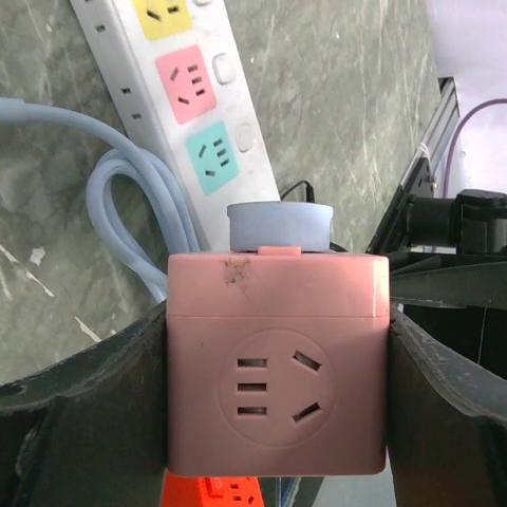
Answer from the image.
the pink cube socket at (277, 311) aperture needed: 5.5 centimeters
